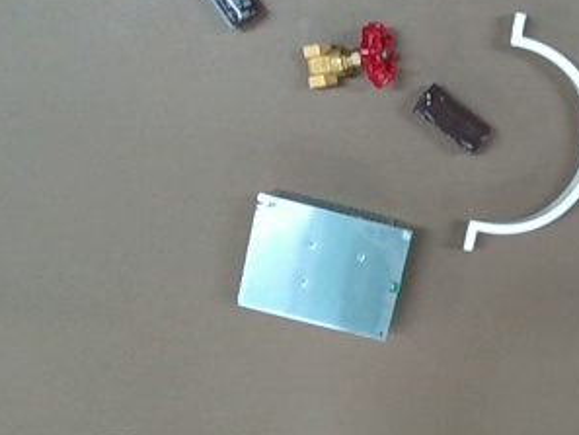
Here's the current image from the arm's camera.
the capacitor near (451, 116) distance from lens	60.0 centimetres
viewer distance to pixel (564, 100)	59.9 centimetres
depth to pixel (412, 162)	63.5 centimetres
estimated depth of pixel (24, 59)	68.5 centimetres
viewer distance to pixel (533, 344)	64.5 centimetres
